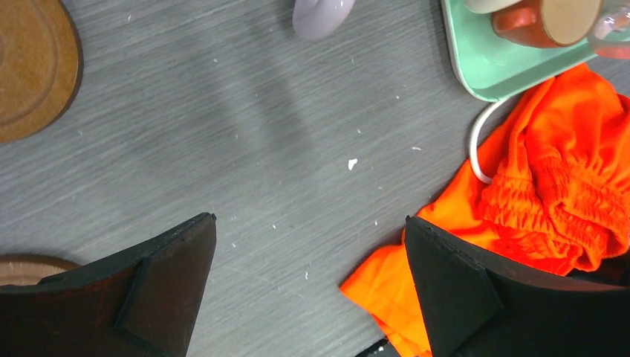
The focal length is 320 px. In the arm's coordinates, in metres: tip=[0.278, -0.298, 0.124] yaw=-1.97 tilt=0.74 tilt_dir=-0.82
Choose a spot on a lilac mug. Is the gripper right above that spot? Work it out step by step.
Lilac mug: pixel (320, 15)
Going straight down, the gripper lands at: (262, 176)
Gap right in the image ≈ 0.019 m
Gap up in the image ≈ 0.099 m
Image right, in the arm's axes = (cos(yaw), sin(yaw)) = (cos(-1.97), sin(-1.97)) = (-0.389, -0.921)
Image up, in the arm's axes = (-sin(yaw), cos(yaw)) = (0.921, -0.389)
Move = gap right × image right + gap up × image up = 0.019 × (-0.389, -0.921) + 0.099 × (0.921, -0.389) = (0.084, -0.056) m
Target = tip + move = (0.278, -0.298) + (0.084, -0.056) = (0.362, -0.354) m
Length of the move = √(0.084² + (-0.056)²) = 0.101 m
Lined up (within 0.02 m)? 0.101 ≥ 0.02, so no
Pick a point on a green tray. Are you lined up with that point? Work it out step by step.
Green tray: pixel (499, 67)
Going straight down, the gripper lands at: (262, 176)
Gap right in the image ≈ 0.221 m
Gap up in the image ≈ 0.090 m
Image right, in the arm's axes = (cos(yaw), sin(yaw)) = (cos(-1.97), sin(-1.97)) = (-0.389, -0.921)
Image up, in the arm's axes = (-sin(yaw), cos(yaw)) = (0.921, -0.389)
Move = gap right × image right + gap up × image up = 0.221 × (-0.389, -0.921) + 0.090 × (0.921, -0.389) = (-0.003, -0.239) m
Target = tip + move = (0.278, -0.298) + (-0.003, -0.239) = (0.275, -0.537) m
Length of the move = √((-0.003)² + (-0.239)²) = 0.239 m
Lined up (within 0.02 m)? 0.239 ≥ 0.02, so no
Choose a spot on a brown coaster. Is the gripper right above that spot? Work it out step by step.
Brown coaster: pixel (40, 55)
Going straight down, the gripper lands at: (262, 176)
Gap right in the image ≈ -0.126 m
Gap up in the image ≈ 0.079 m
Image right, in the arm's axes = (cos(yaw), sin(yaw)) = (cos(-1.97), sin(-1.97)) = (-0.389, -0.921)
Image up, in the arm's axes = (-sin(yaw), cos(yaw)) = (0.921, -0.389)
Move = gap right × image right + gap up × image up = -0.126 × (-0.389, -0.921) + 0.079 × (0.921, -0.389) = (0.122, 0.085) m
Target = tip + move = (0.278, -0.298) + (0.122, 0.085) = (0.400, -0.213) m
Length of the move = √(0.122² + 0.085²) = 0.149 m
Lined up (within 0.02 m)? 0.149 ≥ 0.02, so no
